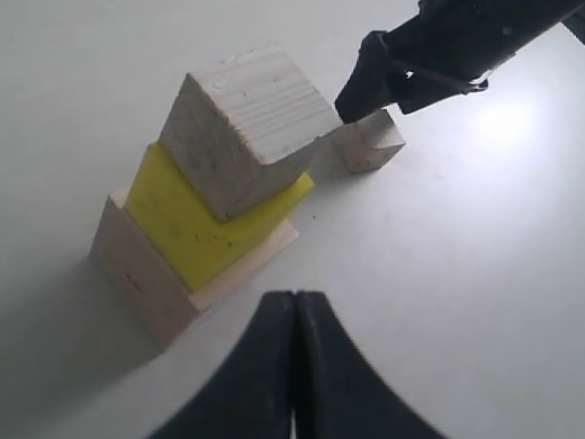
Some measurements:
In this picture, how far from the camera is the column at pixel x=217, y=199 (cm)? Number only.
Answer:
23.7
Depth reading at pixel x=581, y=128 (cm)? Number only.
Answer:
66.8
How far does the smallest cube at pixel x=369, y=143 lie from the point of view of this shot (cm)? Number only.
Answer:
44.7
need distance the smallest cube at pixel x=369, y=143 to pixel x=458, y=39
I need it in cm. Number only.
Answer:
12.3
